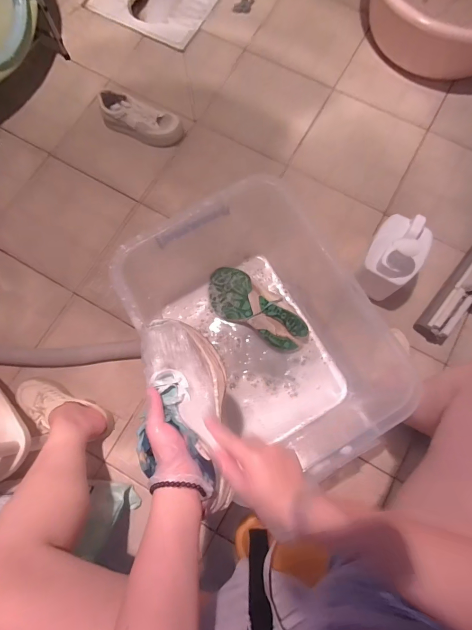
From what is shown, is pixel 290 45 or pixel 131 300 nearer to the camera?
pixel 131 300

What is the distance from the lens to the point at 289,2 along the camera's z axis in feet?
3.563

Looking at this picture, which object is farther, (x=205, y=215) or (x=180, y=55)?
(x=180, y=55)

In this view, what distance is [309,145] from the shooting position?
0.966 meters

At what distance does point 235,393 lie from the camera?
0.752 m

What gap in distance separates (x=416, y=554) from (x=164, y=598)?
9.57 inches

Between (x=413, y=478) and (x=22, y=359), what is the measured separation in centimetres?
86.2

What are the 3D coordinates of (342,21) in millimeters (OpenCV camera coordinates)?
(327, -893, 1076)

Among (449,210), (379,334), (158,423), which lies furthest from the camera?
(449,210)

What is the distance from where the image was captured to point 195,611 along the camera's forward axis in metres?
0.301

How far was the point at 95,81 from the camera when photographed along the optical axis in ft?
3.475

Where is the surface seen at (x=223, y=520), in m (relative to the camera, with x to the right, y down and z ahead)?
(-0.027, 0.468, 0.734)

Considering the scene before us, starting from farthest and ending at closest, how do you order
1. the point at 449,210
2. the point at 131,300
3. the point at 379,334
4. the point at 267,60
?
the point at 267,60 > the point at 449,210 > the point at 379,334 > the point at 131,300

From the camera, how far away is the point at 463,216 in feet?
3.062

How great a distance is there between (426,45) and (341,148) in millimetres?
345

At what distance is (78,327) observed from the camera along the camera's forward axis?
0.880m

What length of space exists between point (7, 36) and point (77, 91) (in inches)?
7.35

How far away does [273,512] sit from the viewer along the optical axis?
0.356 meters

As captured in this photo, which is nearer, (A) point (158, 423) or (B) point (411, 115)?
(A) point (158, 423)

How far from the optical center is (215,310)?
0.777 meters

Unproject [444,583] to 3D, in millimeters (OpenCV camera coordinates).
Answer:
(190, 245, 292)

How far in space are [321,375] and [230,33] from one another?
1.054 meters

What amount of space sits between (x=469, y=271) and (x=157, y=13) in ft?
4.091
